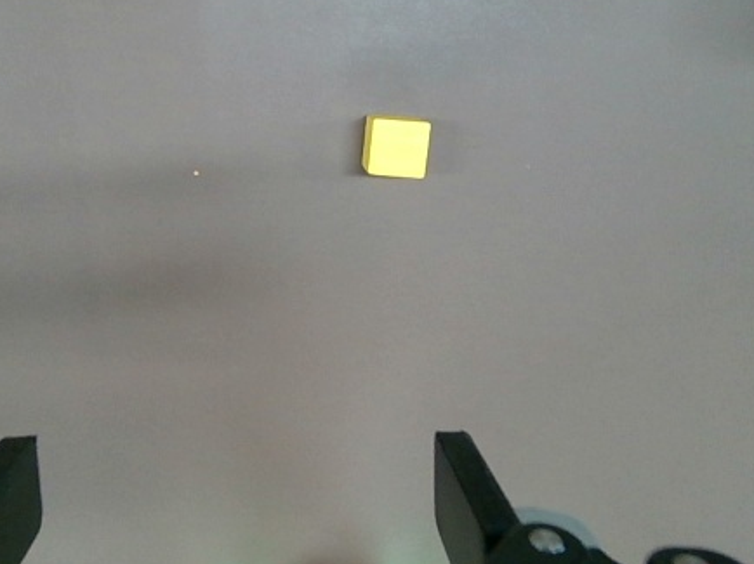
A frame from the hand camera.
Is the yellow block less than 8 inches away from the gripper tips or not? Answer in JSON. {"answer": false}
